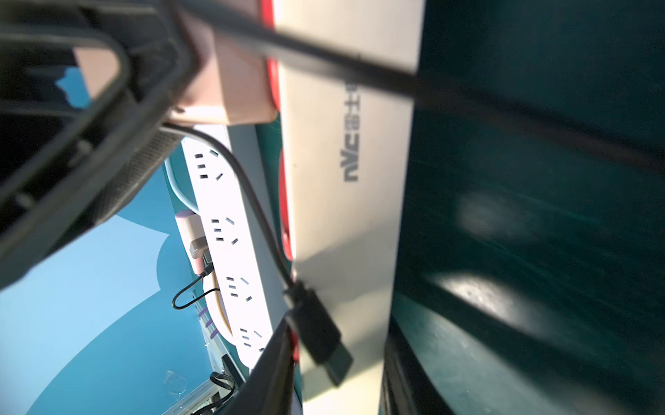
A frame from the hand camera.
the spot at pixel (x=538, y=248) distance to camera: 6.3 cm
estimated depth of the spot at pixel (x=227, y=248): 15.9 cm
deeper object, the spot at pixel (x=153, y=260) vs the spot at pixel (x=424, y=347): the spot at pixel (x=153, y=260)
the spot at pixel (x=466, y=28) vs the spot at pixel (x=138, y=368) nearer camera: the spot at pixel (x=466, y=28)
the spot at pixel (x=535, y=279) z-depth: 6.5 cm
distance the spot at pixel (x=138, y=368) to the spot at pixel (x=538, y=248): 89.1 cm
